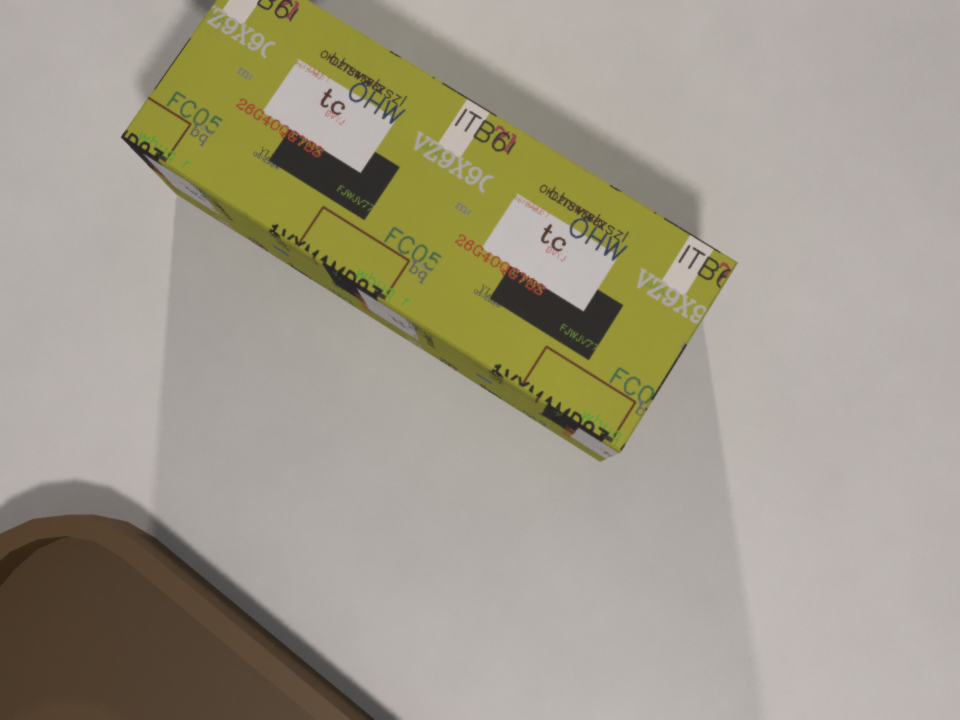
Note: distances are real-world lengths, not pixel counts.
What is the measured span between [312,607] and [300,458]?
0.184 feet

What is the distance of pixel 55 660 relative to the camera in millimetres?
432

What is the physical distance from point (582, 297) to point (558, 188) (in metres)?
0.037

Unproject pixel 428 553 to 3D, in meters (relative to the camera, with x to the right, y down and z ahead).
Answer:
(-0.019, 0.073, 0.439)

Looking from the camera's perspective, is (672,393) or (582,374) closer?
(582,374)

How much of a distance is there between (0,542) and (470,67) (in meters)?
0.252

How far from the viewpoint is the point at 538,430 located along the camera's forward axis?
44.5cm

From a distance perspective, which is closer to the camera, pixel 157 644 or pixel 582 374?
pixel 582 374

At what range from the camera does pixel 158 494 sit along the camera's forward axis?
1.453 ft

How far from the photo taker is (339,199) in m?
0.385

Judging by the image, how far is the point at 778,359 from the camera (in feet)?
1.471

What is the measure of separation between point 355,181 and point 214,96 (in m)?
0.056

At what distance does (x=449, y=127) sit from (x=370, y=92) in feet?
0.096

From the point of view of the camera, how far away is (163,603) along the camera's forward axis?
0.435 metres

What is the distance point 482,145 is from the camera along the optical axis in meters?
0.387

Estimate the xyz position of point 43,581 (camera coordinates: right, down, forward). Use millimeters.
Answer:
(-164, 83, 436)

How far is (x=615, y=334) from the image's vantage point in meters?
0.378

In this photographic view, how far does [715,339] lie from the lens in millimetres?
450

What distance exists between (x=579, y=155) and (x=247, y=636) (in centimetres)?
22.1

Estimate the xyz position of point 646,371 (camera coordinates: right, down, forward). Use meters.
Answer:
(0.054, 0.004, 0.377)
